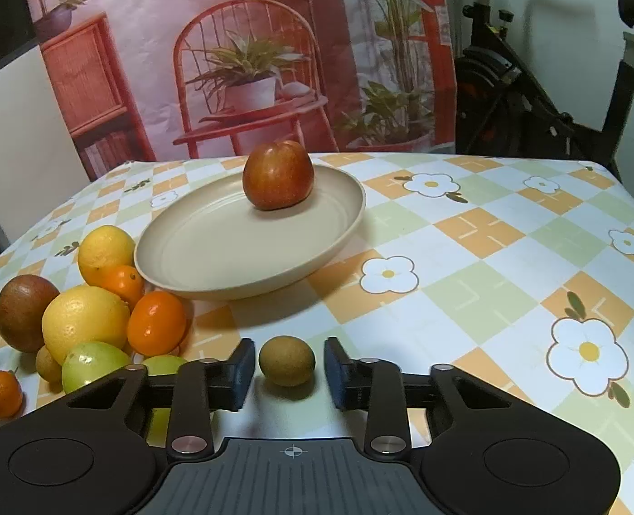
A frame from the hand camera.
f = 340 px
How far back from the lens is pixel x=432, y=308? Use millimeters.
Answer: 192 mm.
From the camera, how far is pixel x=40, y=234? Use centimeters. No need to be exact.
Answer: 42 cm.
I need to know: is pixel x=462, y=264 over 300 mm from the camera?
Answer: No.
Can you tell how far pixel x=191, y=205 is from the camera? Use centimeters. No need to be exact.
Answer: 33 cm.
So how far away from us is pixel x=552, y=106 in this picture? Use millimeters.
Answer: 721 mm.
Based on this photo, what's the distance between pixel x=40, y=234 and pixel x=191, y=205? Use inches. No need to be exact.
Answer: 13 in.
